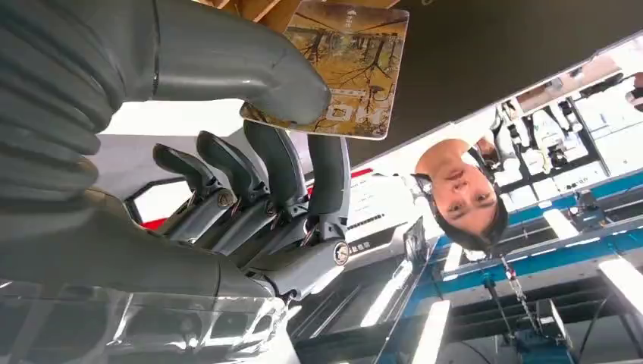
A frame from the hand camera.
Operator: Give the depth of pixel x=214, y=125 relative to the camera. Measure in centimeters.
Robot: It's 68 cm away.
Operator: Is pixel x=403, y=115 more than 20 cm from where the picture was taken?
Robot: Yes
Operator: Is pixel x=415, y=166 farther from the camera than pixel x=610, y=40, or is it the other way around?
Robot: Pixel x=415, y=166 is further.
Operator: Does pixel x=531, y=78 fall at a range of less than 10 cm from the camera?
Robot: No
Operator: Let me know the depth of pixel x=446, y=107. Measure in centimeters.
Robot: Roughly 27 cm from the viewpoint.
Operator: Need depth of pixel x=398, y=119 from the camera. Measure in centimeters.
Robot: Approximately 29 cm.
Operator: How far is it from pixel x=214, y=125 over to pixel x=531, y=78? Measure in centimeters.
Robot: Somewhere around 58 cm.
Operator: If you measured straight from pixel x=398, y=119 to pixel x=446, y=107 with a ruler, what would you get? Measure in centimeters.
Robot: My estimate is 4 cm.
